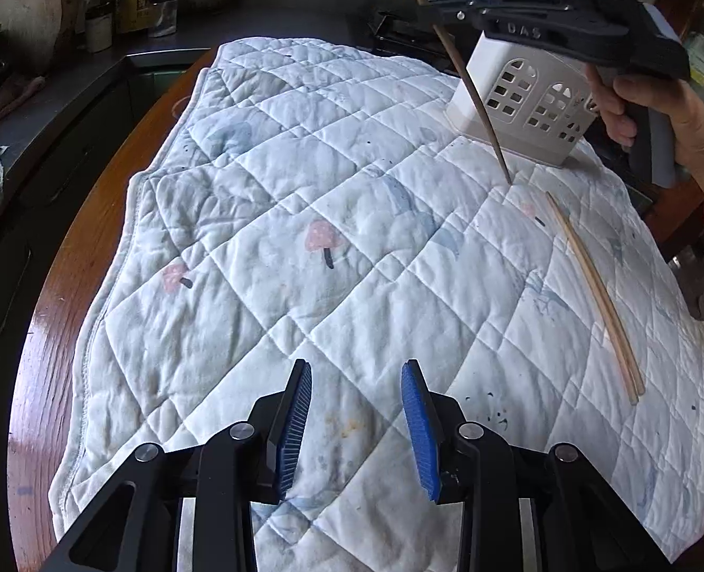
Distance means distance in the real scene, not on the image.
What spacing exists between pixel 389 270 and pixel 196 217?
0.424ft

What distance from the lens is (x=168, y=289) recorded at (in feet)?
0.531

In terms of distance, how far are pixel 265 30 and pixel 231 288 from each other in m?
0.660

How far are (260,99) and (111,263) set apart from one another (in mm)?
226

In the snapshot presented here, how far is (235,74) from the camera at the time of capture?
11.45 inches

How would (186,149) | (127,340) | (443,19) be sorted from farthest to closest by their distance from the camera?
(186,149) > (443,19) > (127,340)

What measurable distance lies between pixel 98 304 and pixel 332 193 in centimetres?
17.5

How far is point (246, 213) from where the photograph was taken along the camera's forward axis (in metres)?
0.203

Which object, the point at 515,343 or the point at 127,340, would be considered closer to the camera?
the point at 127,340

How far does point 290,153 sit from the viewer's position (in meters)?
0.248

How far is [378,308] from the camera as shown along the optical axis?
186 mm

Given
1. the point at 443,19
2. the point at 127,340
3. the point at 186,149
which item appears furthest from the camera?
the point at 186,149

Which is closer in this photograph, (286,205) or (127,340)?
(127,340)

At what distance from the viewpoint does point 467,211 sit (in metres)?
0.257

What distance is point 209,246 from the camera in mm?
183

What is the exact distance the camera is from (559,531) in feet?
0.137

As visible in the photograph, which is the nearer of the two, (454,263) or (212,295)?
(212,295)

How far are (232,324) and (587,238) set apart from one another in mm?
370

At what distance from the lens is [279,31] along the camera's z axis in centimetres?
52.3

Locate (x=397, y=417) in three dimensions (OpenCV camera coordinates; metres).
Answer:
(0.023, 0.066, 0.154)

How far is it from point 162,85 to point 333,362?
2.065 feet

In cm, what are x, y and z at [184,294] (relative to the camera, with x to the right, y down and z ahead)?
(-9.3, 0.4, 16.3)

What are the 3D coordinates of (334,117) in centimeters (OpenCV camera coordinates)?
(-1.8, -16.8, 29.5)
